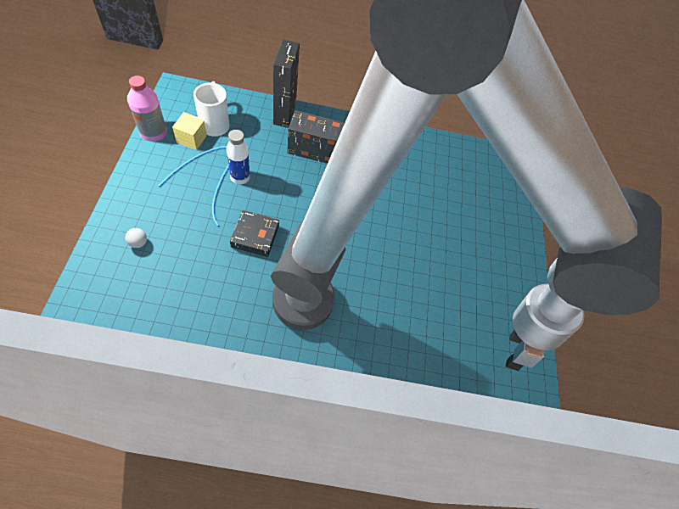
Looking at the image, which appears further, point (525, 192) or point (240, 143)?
point (240, 143)

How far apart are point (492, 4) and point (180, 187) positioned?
85.1cm

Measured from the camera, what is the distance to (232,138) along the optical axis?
902 mm

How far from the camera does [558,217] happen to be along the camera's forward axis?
0.41 metres

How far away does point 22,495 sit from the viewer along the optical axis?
4.423 ft

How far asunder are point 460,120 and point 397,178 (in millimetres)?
1472

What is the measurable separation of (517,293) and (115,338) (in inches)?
34.86

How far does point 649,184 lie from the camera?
2321mm

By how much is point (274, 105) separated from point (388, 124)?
0.73 metres

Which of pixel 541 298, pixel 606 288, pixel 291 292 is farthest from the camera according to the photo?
pixel 291 292

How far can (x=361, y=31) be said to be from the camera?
2603 mm

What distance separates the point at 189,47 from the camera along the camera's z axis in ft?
7.72

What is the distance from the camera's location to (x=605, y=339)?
6.095ft

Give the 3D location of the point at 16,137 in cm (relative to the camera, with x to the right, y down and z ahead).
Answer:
(-141.1, -51.0, 194.6)

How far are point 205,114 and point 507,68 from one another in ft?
2.73

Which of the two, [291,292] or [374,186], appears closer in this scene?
[374,186]

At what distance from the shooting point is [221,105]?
1005 millimetres

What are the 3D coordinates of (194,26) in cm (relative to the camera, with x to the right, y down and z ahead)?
(-79.1, -124.5, 243.5)

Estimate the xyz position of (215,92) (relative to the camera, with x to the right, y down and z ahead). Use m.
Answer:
(-0.289, -0.378, 1.037)

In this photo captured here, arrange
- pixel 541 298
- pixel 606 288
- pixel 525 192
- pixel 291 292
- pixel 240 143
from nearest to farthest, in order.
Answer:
pixel 525 192
pixel 606 288
pixel 541 298
pixel 291 292
pixel 240 143

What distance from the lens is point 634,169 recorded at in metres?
2.36

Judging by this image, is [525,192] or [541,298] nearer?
[525,192]

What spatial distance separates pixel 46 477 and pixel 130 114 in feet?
4.99
